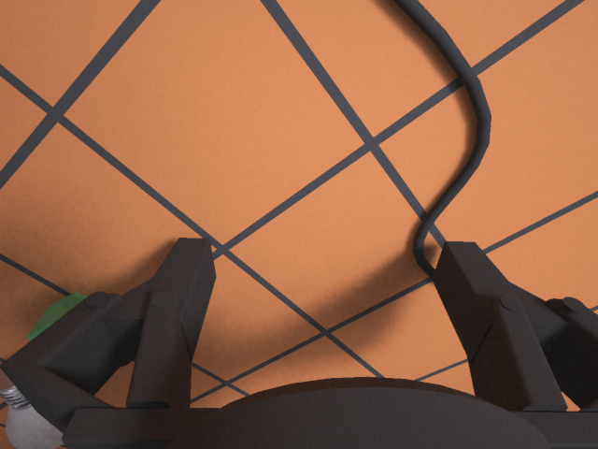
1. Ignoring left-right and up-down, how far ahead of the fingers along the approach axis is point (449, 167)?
Roughly 0.008 metres.
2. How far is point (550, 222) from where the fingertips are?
I'd put it at 0.075 metres.
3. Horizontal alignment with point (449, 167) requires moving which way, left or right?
Point (449, 167)? right.
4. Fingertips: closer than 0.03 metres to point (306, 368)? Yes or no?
no
